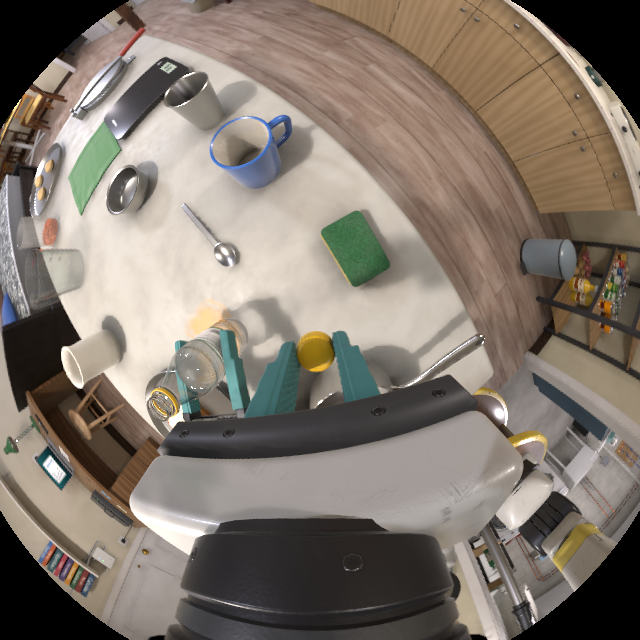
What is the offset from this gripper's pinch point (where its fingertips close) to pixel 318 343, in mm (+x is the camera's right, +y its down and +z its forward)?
(2, -7, -14)

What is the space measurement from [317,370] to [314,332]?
3.1cm

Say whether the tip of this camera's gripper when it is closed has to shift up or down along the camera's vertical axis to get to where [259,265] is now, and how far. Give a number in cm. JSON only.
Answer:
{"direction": "up", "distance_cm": 10.8}

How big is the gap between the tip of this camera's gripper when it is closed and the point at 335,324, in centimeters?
17.5

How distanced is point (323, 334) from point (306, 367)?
3.0 cm

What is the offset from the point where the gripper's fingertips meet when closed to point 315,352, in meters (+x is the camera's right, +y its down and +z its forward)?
(0.000, 0.000, -0.012)

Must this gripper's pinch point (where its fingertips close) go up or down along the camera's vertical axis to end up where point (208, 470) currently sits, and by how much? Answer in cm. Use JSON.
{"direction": "down", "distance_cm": 1.8}

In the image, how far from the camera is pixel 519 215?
38.18 inches

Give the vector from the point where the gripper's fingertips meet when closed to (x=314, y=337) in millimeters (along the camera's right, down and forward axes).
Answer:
(-1, -11, -15)

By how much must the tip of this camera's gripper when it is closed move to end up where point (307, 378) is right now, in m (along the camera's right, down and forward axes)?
(-0.018, 0.077, 0.197)

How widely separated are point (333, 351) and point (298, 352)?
1.07 inches

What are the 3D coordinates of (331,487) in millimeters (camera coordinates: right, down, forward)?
(3, 37, 40)

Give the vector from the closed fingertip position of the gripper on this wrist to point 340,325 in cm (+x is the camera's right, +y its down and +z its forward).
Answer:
(3.6, -1.6, 17.3)

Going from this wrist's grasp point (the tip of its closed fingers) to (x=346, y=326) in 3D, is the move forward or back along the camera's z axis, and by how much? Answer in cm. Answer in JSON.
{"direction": "forward", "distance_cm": 17.3}

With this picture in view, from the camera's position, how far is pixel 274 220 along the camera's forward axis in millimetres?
311

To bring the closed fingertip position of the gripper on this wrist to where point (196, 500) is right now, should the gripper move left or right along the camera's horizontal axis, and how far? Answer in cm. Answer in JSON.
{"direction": "left", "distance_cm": 2.8}

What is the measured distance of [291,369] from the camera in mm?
145

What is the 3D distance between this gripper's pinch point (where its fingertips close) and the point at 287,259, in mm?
190

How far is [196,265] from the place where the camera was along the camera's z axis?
0.326 m

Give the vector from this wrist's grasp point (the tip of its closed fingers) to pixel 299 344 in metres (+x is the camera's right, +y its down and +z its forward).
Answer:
(-0.013, -0.006, -0.012)
